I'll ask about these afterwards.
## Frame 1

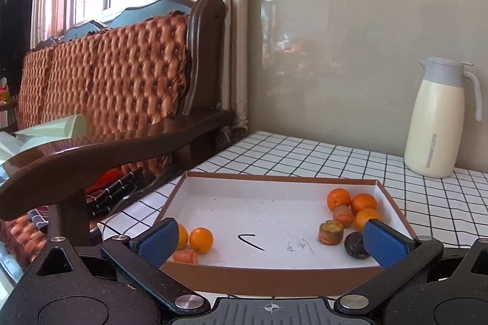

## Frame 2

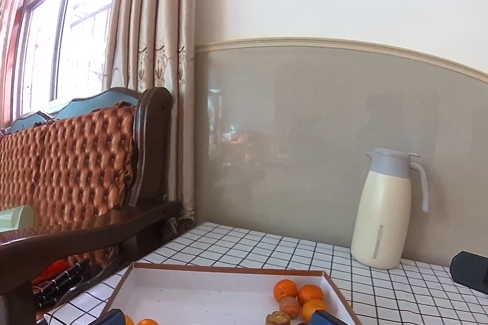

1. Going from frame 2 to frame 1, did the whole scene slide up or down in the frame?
up
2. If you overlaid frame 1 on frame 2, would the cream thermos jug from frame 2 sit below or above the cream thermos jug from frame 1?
below
